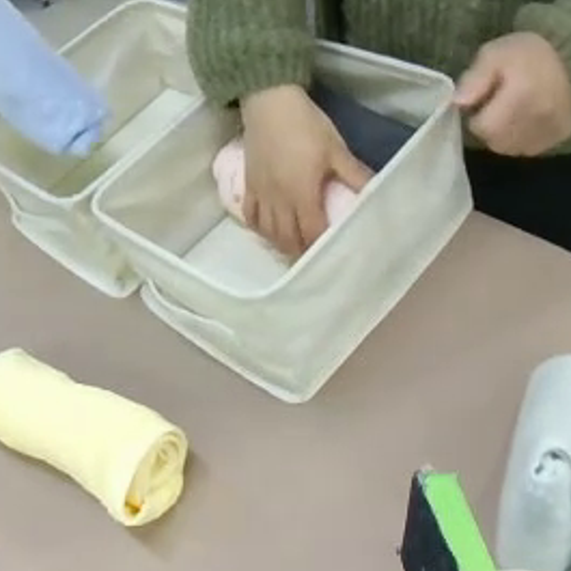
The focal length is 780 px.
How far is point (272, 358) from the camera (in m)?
0.614
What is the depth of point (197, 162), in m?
0.749
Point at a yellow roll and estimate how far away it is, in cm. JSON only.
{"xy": [121, 451], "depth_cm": 57.7}
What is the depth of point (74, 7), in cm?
306.0
